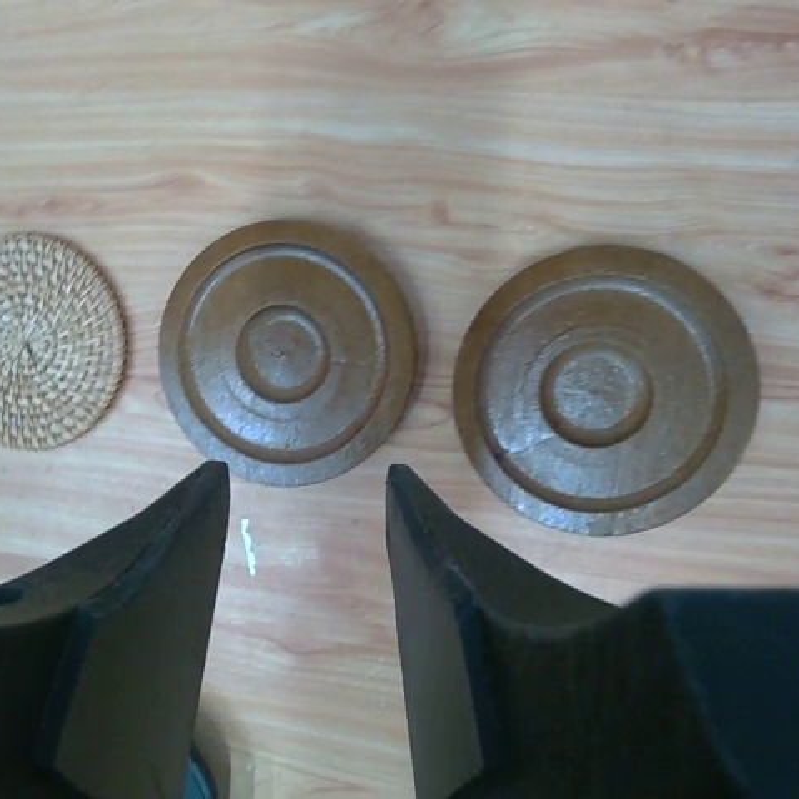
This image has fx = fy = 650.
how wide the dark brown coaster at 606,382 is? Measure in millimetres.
Around 107 mm, I'd say.
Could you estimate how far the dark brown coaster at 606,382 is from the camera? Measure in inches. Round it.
The depth is 10 in.
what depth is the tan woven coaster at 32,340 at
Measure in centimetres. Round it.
Somewhere near 30 cm.
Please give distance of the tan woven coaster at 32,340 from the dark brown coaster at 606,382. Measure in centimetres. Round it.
I get 25 cm.
